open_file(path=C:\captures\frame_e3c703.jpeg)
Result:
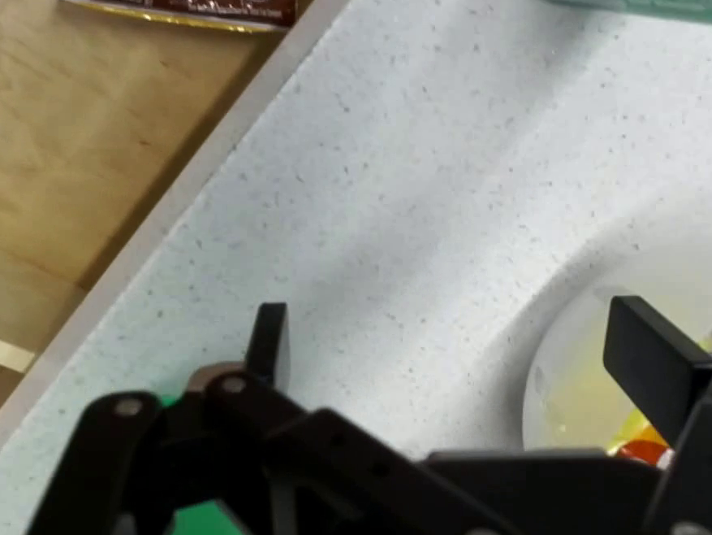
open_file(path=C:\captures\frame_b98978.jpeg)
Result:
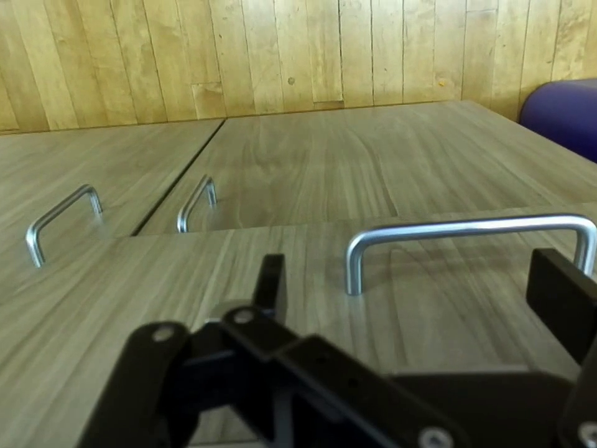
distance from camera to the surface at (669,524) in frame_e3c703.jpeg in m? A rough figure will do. 0.07 m
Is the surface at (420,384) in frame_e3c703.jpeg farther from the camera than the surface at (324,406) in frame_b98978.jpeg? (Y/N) Y
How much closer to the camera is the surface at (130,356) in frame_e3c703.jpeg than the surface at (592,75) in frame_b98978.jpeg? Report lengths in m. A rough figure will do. 0.58 m
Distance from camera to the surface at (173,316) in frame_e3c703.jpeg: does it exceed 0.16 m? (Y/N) Y
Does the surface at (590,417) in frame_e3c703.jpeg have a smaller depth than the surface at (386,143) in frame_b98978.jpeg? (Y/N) Y
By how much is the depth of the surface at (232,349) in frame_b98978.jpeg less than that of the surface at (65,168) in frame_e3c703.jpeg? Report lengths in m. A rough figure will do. 0.24 m
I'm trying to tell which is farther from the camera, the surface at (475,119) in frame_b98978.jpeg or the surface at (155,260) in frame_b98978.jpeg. the surface at (475,119) in frame_b98978.jpeg
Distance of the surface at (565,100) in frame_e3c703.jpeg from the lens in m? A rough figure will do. 0.26 m
